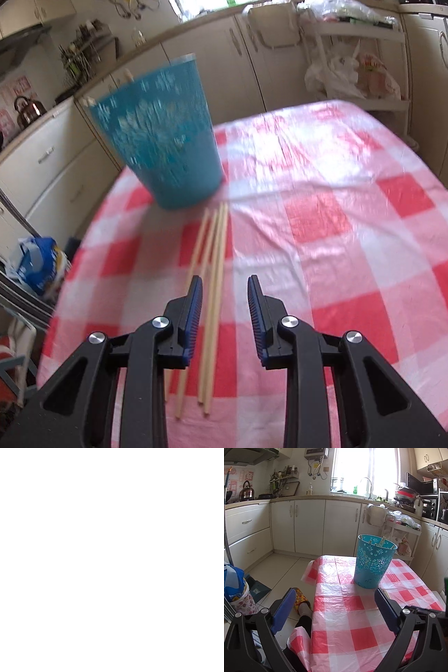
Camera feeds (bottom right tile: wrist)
the teal perforated basket at 374,562–the white trolley at 402,534 distance:
29.1 in
depth to the white trolley at 402,534:
31.4 in
the point at 313,566 camera distance:
22.2 in
the teal perforated basket at 374,562 observed depth:
11.7 in
